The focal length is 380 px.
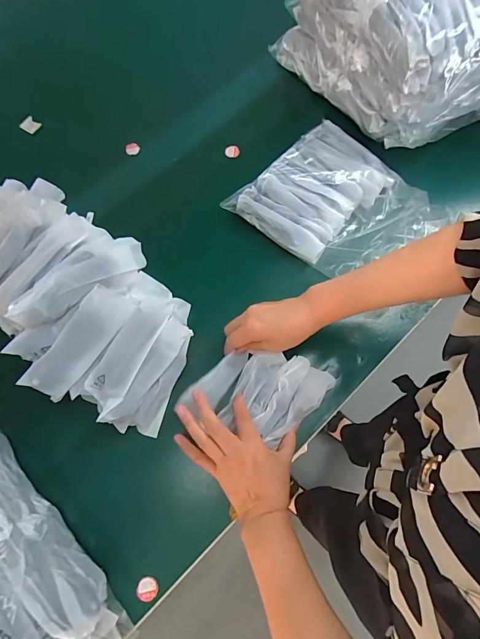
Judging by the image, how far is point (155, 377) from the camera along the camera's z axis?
47.9 cm

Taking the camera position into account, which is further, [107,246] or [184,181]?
[184,181]

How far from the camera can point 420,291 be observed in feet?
1.312

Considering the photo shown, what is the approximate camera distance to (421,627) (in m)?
0.205

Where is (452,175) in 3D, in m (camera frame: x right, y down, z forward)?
(0.419, -0.284, 0.742)

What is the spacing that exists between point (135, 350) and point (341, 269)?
1.052 feet

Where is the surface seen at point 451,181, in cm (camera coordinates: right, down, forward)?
(42.4, -27.8, 75.4)

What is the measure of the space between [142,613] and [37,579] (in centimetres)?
16.3

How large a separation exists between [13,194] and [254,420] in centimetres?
47.2

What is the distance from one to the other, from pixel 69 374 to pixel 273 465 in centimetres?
26.9

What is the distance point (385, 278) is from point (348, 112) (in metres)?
0.398

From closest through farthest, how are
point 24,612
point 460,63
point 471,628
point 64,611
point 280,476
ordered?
point 471,628 < point 24,612 < point 64,611 < point 280,476 < point 460,63

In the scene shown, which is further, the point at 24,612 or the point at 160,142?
the point at 160,142

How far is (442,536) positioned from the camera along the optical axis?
0.212 m

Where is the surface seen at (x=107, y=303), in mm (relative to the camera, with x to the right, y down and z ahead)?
(-161, -20, 457)

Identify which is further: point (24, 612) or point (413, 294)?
point (413, 294)

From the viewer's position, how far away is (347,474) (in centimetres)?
110.0

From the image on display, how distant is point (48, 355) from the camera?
0.450 metres

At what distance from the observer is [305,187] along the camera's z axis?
1.897 ft

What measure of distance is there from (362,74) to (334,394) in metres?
0.488

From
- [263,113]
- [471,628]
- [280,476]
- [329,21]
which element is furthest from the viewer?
[263,113]

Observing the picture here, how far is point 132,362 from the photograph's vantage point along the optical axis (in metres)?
0.472

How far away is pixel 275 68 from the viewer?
708 mm
